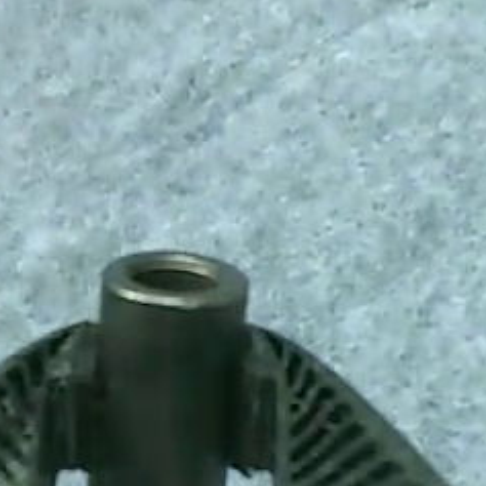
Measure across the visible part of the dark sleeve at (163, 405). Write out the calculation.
True size ≈ 2.1 cm
Edge pixels: (73, 403), (243, 408)
Size in the image = sqrt((243 - 73)^2 + (408 - 403)^2) = 170 px
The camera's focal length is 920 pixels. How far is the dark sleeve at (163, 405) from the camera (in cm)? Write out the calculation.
Depth = focal length * true size / size in the image = 920 * 2.1 / 170 = 11.4 cm
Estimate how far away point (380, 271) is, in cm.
16.4
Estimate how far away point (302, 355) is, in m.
0.119
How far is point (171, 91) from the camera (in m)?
0.181
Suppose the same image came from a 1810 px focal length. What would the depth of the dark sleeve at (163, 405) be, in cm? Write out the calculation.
Depth = focal length * true size / size in the image = 1810 * 2.1 / 170 = 22.4 cm
